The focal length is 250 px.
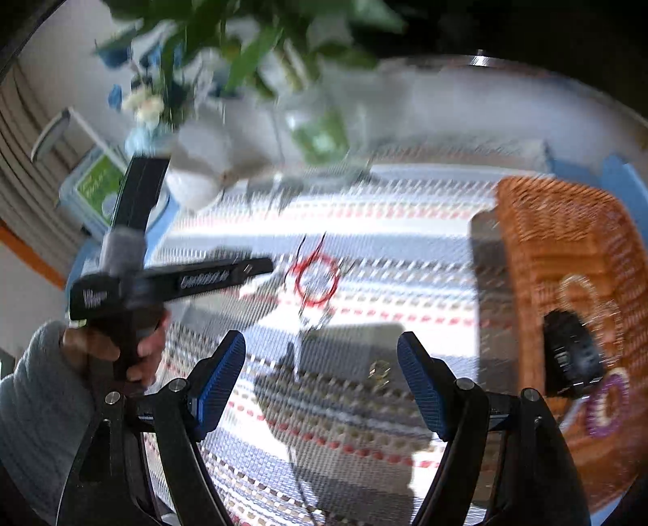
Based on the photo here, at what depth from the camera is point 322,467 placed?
0.533 ft

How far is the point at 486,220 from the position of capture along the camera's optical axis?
0.768 feet

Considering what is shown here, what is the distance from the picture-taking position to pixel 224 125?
1.295 feet

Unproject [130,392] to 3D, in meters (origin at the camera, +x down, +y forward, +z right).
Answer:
(0.092, 0.126, -0.144)

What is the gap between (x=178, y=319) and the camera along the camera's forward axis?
1.037 ft

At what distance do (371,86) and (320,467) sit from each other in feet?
1.48

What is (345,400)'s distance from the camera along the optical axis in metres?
0.19

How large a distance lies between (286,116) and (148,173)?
0.19 m

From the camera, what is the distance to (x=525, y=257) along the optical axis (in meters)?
0.13

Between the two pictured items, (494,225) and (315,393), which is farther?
(494,225)

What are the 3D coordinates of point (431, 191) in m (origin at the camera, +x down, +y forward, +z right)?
(-0.099, 0.283, 0.138)

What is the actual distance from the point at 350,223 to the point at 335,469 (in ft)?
0.87

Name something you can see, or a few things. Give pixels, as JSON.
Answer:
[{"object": "pale bracelet", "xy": [587, 299]}, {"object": "wicker basket", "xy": [567, 251]}]

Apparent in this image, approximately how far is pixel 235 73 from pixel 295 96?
9.4 cm

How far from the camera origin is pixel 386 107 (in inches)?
11.87

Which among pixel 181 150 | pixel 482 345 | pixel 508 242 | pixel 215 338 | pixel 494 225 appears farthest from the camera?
pixel 181 150

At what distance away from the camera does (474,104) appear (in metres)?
0.24

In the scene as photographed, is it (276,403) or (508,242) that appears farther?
(276,403)
